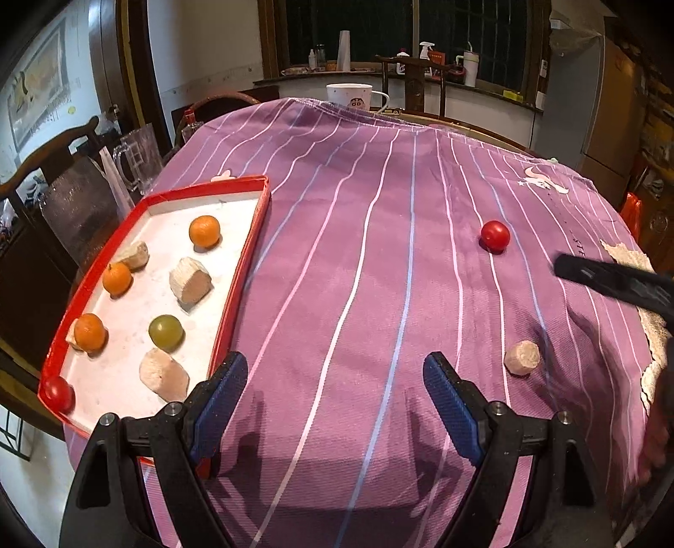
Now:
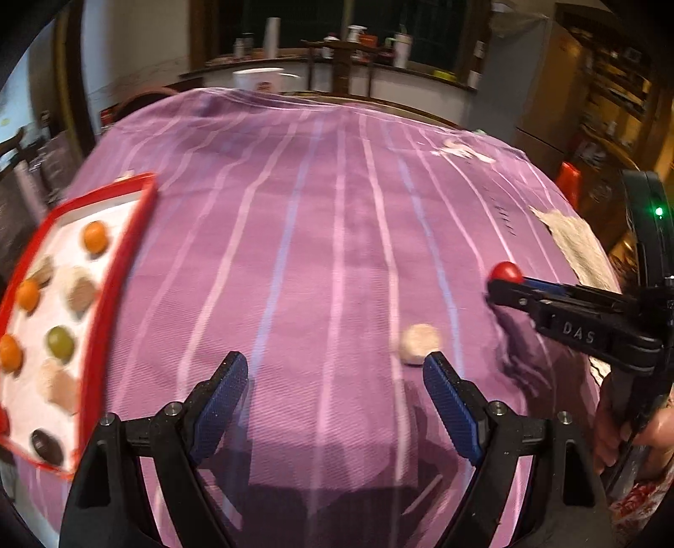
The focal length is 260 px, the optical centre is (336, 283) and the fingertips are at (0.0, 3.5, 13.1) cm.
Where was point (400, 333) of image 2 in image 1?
[509, 348]
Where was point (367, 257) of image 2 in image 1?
[479, 281]
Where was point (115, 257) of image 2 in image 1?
[242, 256]
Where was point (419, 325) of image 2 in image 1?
[525, 341]
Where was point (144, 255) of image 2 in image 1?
[262, 256]
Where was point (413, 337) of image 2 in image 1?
[520, 352]
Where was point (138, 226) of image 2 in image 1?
[259, 227]
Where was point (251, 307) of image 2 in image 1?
[385, 317]
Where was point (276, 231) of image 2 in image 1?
[397, 249]
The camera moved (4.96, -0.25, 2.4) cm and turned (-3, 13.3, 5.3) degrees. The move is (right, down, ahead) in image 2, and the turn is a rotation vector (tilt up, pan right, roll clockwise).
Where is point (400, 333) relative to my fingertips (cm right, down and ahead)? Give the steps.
Same point in image 1: (509, 348)
Lens distortion: too large to triangulate
Depth by eye ≈ 16.2 cm
Right of the camera ≈ 4.2 cm
Down from the camera ≈ 3.2 cm
Offset = (right, down, depth) − fingertips = (4.2, 3.2, 16.2) − (0.0, 3.5, 13.1) = (4.2, -0.3, 3.1) cm
Between the fingers? no
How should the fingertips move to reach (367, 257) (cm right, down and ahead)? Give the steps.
Same point in image 1: (479, 281)
Lens distortion: too large to triangulate
Depth by eye ≈ 20.2 cm
Right of the camera = (x − centre x) × depth ÷ focal length = (367 − 336) × 20.2 ÷ 260 = 2.4 cm
Down from the camera = (y − centre y) × depth ÷ focal length = (257 − 283) × 20.2 ÷ 260 = -2.0 cm
Offset = (right, down, depth) − fingertips = (2.4, -2.0, 20.2) − (0.0, 3.5, 13.1) = (2.4, -5.5, 7.1) cm
Between the fingers? no
